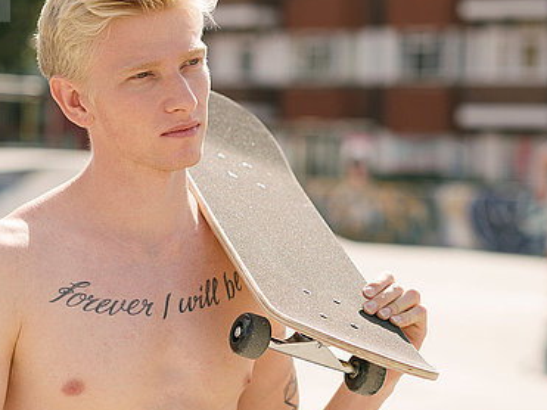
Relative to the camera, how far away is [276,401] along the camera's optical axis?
2.19 meters

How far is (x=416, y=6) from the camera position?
3850 centimetres

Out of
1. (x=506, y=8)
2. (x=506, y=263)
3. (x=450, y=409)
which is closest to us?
(x=450, y=409)

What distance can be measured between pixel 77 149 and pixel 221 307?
79.5 feet

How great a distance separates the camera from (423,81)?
127 feet

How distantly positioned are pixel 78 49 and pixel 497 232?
17547 millimetres

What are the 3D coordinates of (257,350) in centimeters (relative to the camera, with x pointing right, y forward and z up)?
(-3, 178, -25)

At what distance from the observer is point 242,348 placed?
1787mm

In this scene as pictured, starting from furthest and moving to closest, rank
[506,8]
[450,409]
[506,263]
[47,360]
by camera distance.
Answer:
[506,8]
[506,263]
[450,409]
[47,360]

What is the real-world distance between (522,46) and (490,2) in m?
1.95

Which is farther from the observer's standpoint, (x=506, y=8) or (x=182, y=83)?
(x=506, y=8)

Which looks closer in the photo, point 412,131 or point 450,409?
point 450,409

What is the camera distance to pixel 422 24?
38374 millimetres

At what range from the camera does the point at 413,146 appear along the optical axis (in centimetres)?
3885

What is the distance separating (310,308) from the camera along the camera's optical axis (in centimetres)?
171

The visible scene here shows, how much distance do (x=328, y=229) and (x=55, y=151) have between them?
70.4ft

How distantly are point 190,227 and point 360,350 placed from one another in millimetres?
514

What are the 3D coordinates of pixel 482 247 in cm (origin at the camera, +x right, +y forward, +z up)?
(378, 1895, -76)

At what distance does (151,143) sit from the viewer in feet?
5.95

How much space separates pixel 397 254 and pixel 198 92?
617 inches

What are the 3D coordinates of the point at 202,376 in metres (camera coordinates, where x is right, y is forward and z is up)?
(-0.13, 1.92, -0.32)

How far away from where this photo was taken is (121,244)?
1.91m

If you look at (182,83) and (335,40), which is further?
(335,40)
